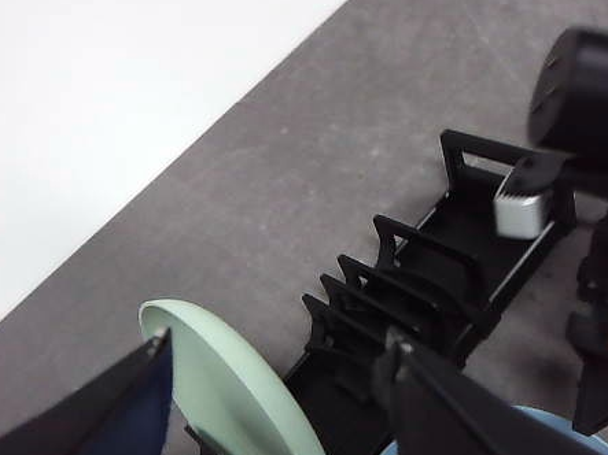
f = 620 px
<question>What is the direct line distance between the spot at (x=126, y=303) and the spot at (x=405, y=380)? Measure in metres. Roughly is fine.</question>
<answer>Looks like 0.64 m.</answer>
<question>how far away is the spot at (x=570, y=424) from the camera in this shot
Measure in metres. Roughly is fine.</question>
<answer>Its depth is about 0.44 m.</answer>
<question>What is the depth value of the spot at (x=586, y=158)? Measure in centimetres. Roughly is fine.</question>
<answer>The spot at (x=586, y=158) sits about 33 cm away.</answer>
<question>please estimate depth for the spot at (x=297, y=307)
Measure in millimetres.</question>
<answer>That's 611 mm.</answer>
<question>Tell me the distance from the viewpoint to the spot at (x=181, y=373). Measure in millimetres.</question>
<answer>About 492 mm from the camera.</answer>
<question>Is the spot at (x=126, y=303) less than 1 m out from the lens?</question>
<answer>Yes</answer>
